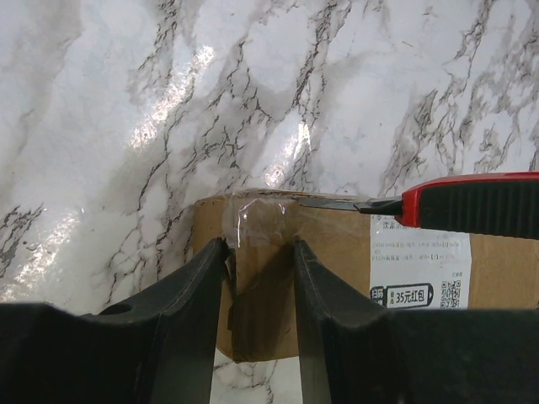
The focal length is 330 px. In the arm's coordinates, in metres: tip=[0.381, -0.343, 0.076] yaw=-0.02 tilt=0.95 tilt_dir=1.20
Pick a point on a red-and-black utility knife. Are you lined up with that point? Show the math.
Red-and-black utility knife: pixel (483, 204)
Where the gripper would land, going straight down: (257, 247)
Offset right in the image ≈ 0.044 m
Offset up in the image ≈ 0.020 m
Image right, in the arm's axes = (cos(yaw), sin(yaw)) = (cos(-0.02), sin(-0.02)) = (1.000, -0.020)
Image up, in the arm's axes = (-sin(yaw), cos(yaw)) = (0.020, 1.000)
Move = offset right × image right + offset up × image up = 0.044 × (1.000, -0.020) + 0.020 × (0.020, 1.000) = (0.044, 0.019) m
Target = tip + move = (0.381, -0.343) + (0.044, 0.019) = (0.425, -0.324) m
Length of the move = √(0.044² + 0.019²) = 0.048 m
Lined up (within 0.02 m)? 0.048 ≥ 0.02, so no
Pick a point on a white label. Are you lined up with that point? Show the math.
White label: pixel (419, 267)
Where the gripper would land, going straight down: (257, 247)
Offset right in the image ≈ 0.091 m
Offset up in the image ≈ -0.015 m
Image right, in the arm's axes = (cos(yaw), sin(yaw)) = (cos(-0.02), sin(-0.02)) = (1.000, -0.020)
Image up, in the arm's axes = (-sin(yaw), cos(yaw)) = (0.020, 1.000)
Move = offset right × image right + offset up × image up = 0.091 × (1.000, -0.020) + (-0.015) × (0.020, 1.000) = (0.091, -0.017) m
Target = tip + move = (0.381, -0.343) + (0.091, -0.017) = (0.472, -0.360) m
Length of the move = √(0.091² + (-0.017)²) = 0.093 m
Lined up (within 0.02 m)? 0.093 ≥ 0.02, so no
